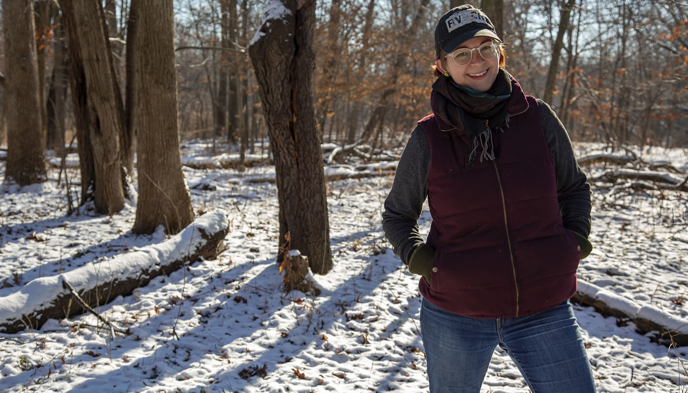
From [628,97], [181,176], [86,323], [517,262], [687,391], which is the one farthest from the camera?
[628,97]

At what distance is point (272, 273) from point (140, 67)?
130 inches

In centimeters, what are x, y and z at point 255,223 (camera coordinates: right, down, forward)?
(-149, 46, 740)

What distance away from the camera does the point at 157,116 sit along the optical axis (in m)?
5.94

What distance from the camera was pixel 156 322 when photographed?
13.2 ft

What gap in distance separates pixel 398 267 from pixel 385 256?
0.42 meters

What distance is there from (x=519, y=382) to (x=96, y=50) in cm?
713

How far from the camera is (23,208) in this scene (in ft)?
25.6

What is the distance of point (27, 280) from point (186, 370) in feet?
8.86

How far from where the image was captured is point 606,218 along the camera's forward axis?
25.6 ft

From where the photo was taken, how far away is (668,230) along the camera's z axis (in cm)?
699

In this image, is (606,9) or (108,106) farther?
(606,9)

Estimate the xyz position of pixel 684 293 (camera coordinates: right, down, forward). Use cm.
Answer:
(357, 101, 461)

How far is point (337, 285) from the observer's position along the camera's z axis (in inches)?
195

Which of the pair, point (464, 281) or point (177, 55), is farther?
point (177, 55)

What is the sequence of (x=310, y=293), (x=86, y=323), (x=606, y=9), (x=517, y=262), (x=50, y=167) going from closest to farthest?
(x=517, y=262) < (x=86, y=323) < (x=310, y=293) < (x=606, y=9) < (x=50, y=167)

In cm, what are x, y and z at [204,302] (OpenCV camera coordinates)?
(-141, 107, 445)

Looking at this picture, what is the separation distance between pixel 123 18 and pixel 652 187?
15568mm

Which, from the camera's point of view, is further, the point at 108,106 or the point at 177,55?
the point at 177,55

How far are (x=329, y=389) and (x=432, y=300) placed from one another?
5.57 feet

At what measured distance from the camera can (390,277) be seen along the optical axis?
524 centimetres

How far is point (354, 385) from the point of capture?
3.20 metres

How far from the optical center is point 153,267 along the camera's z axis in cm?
482
